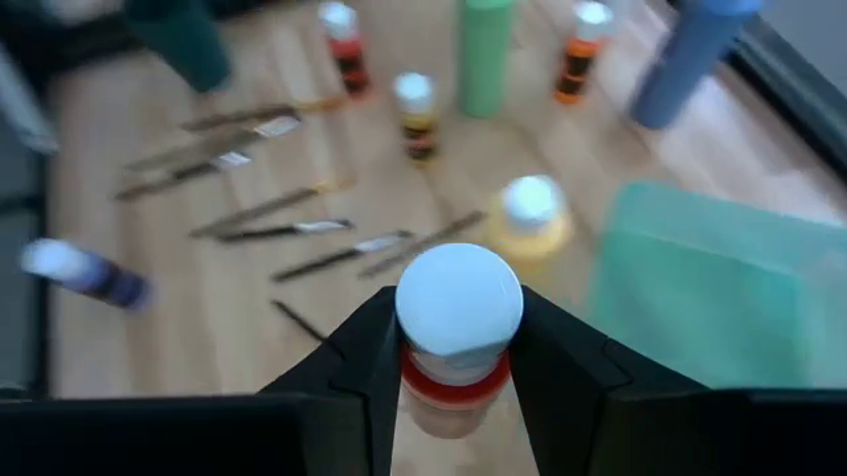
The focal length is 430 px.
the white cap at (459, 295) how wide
26 mm.
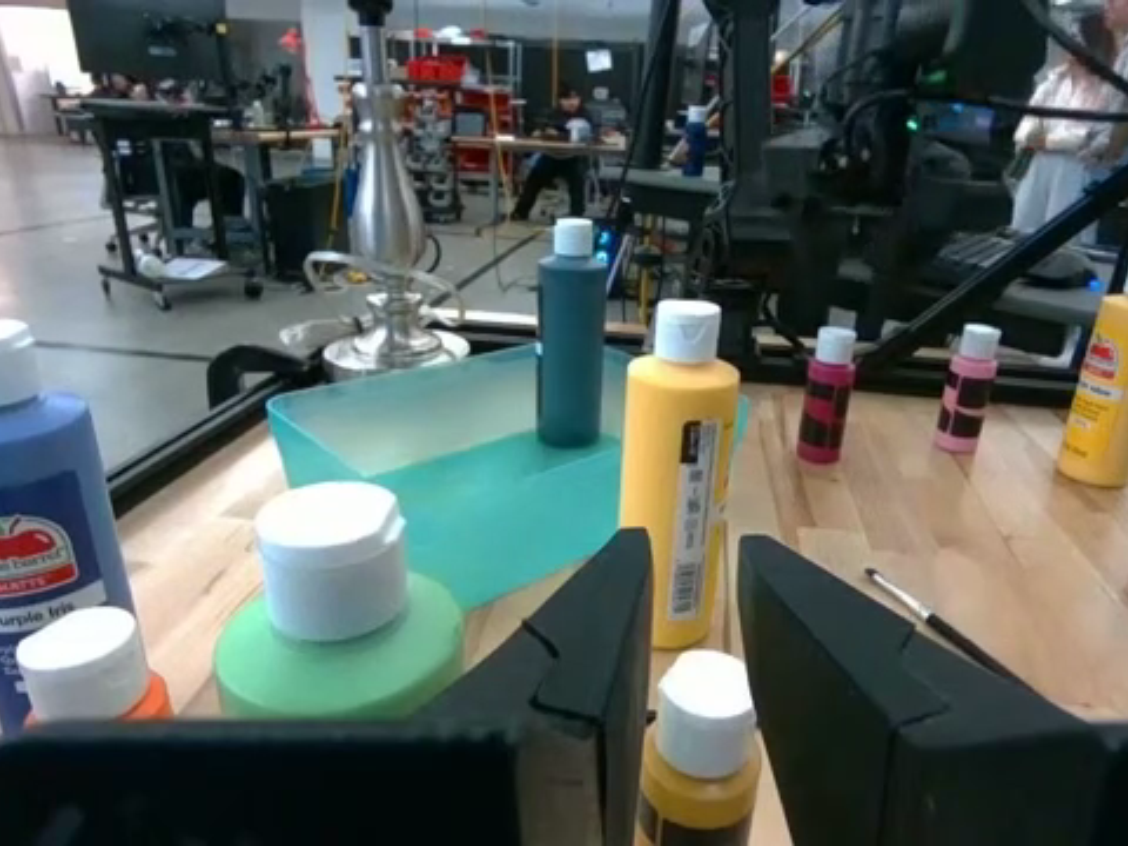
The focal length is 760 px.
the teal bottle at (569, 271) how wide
45 mm.
